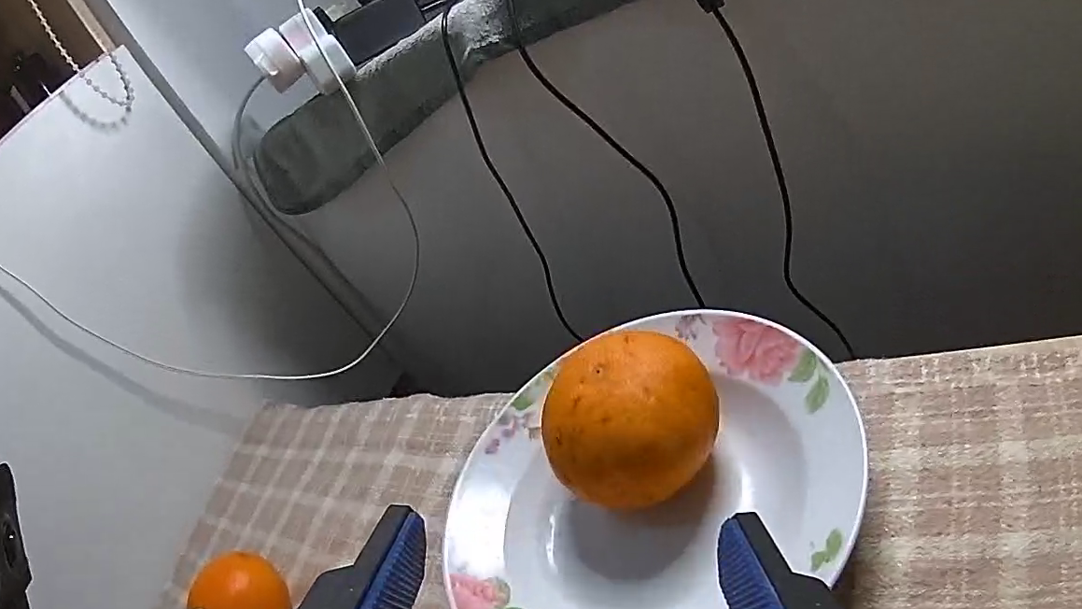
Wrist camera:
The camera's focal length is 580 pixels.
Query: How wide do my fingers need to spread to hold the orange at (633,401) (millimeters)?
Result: Around 67 millimeters
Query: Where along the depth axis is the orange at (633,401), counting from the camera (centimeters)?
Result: Around 20 centimeters
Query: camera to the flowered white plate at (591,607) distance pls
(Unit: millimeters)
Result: Around 216 millimeters
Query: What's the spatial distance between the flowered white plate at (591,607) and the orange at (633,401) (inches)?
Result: Around 3 inches
